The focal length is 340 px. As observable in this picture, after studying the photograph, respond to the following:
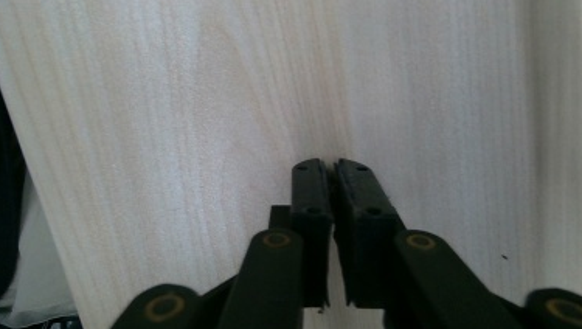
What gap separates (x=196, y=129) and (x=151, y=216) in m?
0.034

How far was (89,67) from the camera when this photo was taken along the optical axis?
103mm

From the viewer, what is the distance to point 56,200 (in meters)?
0.113

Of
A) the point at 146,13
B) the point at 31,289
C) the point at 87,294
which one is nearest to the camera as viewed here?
the point at 146,13

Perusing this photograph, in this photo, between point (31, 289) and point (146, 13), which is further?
point (31, 289)

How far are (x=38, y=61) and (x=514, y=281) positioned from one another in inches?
6.73

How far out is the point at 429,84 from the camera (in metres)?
0.102

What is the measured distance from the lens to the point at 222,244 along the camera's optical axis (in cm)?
11.5

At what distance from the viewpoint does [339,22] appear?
0.324 ft

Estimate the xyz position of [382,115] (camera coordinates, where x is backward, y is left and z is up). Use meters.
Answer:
(-0.104, -0.028, 0.015)

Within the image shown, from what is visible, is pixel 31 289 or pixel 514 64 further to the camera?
pixel 31 289

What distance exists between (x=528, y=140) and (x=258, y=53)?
88 millimetres

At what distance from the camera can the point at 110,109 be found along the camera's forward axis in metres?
0.106

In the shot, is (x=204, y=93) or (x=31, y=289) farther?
(x=31, y=289)

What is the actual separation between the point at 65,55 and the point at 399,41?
101mm

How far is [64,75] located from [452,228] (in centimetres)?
13.3

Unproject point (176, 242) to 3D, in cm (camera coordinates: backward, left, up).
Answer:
(-11.5, 3.9, -2.7)

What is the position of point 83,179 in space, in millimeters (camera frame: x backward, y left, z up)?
(-111, 68, -5)

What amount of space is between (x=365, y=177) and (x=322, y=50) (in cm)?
4.2

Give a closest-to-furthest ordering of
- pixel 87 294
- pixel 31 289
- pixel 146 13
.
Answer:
pixel 146 13 → pixel 87 294 → pixel 31 289

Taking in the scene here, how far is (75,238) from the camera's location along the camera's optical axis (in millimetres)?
116

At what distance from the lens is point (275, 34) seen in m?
0.100

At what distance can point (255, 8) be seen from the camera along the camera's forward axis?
0.098 m
